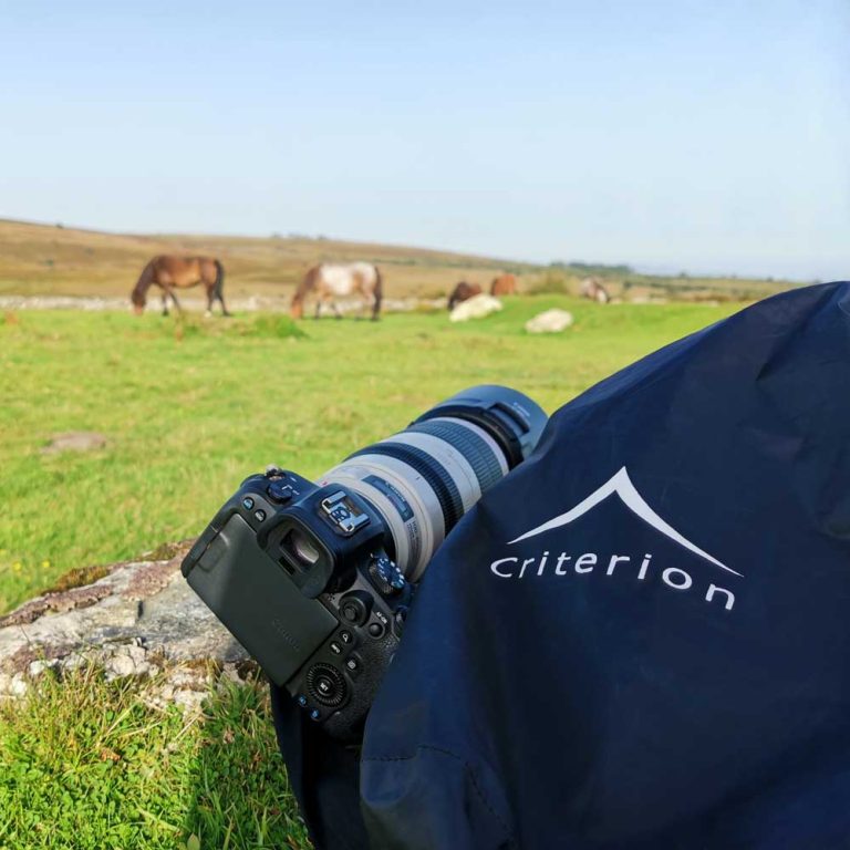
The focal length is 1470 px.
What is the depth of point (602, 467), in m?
0.802
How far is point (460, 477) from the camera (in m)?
1.015
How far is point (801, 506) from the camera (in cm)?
76.3
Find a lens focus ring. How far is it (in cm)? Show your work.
Location: (427, 474)
Opposite edges: (375, 443), (463, 509)
Span in the image = sqrt((463 - 375)^2 + (509 - 443)^2) = 110 px
Actual span: about 7.4 cm
Distance from the camera = focal length * actual span / span in the image = 1470 * 7.4 / 110 = 98.9 cm
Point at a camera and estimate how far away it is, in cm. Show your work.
Location: (351, 548)
Opposite edges: (248, 651), (517, 392)
Span in the image = sqrt((517 - 248)^2 + (651 - 392)^2) = 373 px
Actual span: about 22.0 cm
Distance from the camera = focal length * actual span / span in the image = 1470 * 22.0 / 373 = 86.7 cm
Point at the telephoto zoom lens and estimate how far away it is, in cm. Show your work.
Location: (442, 466)
Opposite edges: (380, 512), (528, 397)
Span in the image = sqrt((528 - 380)^2 + (512 - 397)^2) = 187 px
Actual span: about 12.9 cm
Distance from the camera = focal length * actual span / span in the image = 1470 * 12.9 / 187 = 101.4 cm
